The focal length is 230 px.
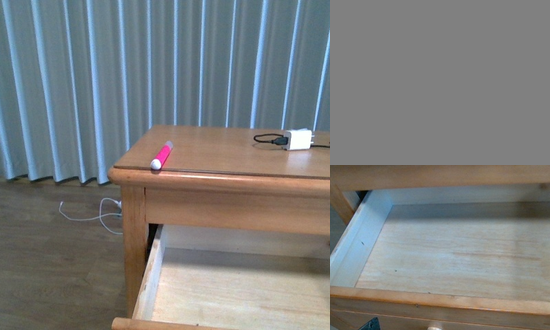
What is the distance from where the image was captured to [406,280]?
0.389m

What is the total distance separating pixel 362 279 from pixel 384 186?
163 mm

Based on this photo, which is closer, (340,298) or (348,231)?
(340,298)

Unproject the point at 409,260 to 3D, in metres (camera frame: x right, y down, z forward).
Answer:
(-0.054, 0.025, 0.416)

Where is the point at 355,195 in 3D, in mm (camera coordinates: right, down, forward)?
(-148, -91, 424)

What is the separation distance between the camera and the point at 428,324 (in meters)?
0.274

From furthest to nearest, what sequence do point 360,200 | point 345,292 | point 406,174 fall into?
point 360,200, point 406,174, point 345,292

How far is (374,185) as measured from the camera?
370 millimetres

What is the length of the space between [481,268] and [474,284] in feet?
0.106

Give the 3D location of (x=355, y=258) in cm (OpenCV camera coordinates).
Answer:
(-14.5, 2.0, 40.2)

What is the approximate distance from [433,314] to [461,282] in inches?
4.92

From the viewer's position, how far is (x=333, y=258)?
1.162ft

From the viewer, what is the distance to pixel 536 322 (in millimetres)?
214

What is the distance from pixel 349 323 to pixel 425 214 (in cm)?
25.7

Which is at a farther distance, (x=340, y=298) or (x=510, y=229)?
(x=510, y=229)

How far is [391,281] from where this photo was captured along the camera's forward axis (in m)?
0.393

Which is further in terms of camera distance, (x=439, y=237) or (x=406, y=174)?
(x=439, y=237)

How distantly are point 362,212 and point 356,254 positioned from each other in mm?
75

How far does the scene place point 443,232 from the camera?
1.455 ft

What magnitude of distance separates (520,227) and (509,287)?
12.6 cm

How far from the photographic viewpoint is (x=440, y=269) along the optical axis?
38.9 centimetres

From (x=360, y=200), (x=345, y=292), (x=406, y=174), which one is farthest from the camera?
(x=360, y=200)

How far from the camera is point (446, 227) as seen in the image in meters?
0.451
